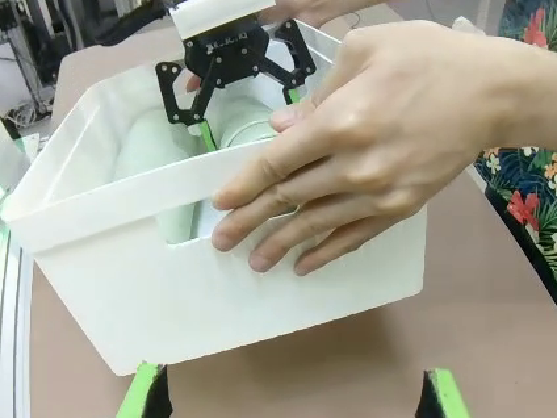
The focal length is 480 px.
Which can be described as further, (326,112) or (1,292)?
(1,292)

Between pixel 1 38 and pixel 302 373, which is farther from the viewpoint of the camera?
pixel 1 38

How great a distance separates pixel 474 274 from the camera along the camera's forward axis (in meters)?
0.521

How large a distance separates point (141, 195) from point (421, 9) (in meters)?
3.232

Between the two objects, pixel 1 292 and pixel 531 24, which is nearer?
pixel 531 24

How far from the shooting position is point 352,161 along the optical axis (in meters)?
0.216

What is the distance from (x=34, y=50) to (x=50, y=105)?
1.095 feet

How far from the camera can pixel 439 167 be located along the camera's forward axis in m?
0.218

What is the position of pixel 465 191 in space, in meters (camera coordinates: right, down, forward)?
(0.256, -0.026, 0.609)

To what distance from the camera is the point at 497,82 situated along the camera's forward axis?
0.201 meters

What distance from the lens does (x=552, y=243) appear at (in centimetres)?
55.3

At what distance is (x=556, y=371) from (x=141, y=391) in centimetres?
48.2

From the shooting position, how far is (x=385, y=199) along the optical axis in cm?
22.4

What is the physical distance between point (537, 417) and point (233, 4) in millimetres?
471

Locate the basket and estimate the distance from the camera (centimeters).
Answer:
[237, 295], 31.4 centimeters

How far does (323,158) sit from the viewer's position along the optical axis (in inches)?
8.90

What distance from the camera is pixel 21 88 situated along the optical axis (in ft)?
7.329

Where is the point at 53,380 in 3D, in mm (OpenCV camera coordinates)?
(-249, 187, 455)
